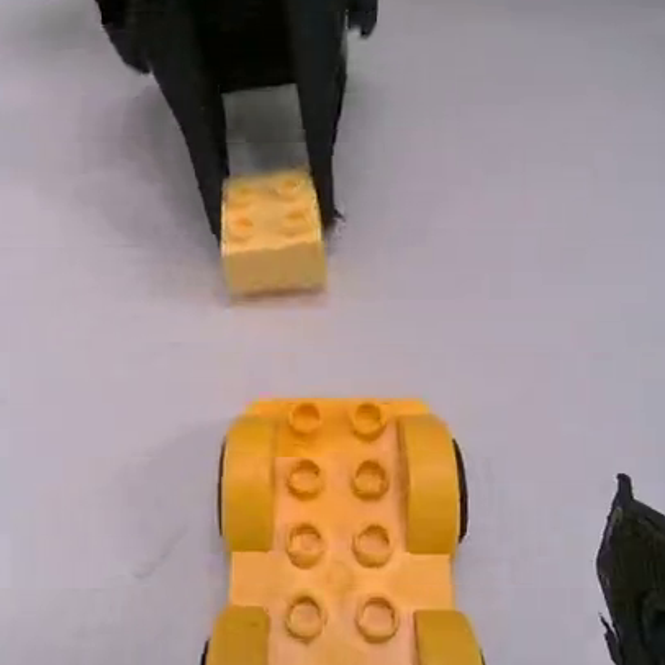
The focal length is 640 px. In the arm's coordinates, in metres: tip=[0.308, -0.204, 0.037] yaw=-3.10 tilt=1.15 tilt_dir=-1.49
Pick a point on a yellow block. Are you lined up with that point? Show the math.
Yellow block: at (274, 251)
Where the gripper would land if it went straight down: (314, 626)
Error right in the image ≈ -0.009 m
Error up in the image ≈ 0.109 m
Image right, in the arm's axes = (cos(yaw), sin(yaw)) = (cos(-3.10), sin(-3.10)) = (-0.999, -0.042)
Image up, in the arm's axes = (-sin(yaw), cos(yaw)) = (0.042, -0.999)
Move = error right × image right + error up × image up = -0.009 × (-0.999, -0.042) + 0.109 × (0.042, -0.999) = (0.014, -0.109) m
Goal = tip + move = (0.308, -0.204) + (0.014, -0.109) = (0.322, -0.313) m
Length of the move = √(0.014² + (-0.109)²) = 0.110 m
Lined up (within 0.02 m)? 0.110 ≥ 0.02, so no
